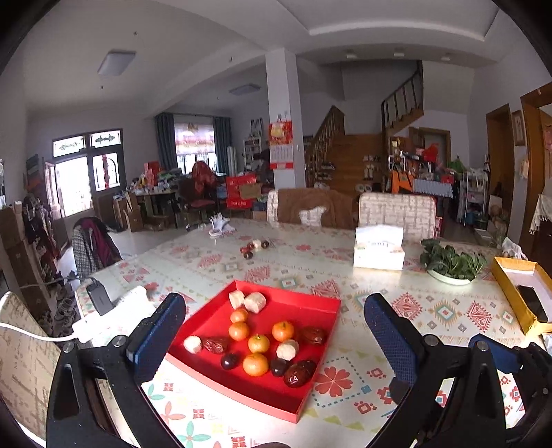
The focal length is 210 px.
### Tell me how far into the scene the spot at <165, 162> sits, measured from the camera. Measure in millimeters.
approximately 5088 mm

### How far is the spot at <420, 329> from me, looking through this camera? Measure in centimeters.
approximately 28.7 cm

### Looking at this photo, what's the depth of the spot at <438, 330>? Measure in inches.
approximately 10.6 in

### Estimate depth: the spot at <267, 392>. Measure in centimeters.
approximately 22.1 cm

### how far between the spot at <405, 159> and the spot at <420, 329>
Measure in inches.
approximately 116.6 in

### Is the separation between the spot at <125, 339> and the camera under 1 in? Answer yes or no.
no

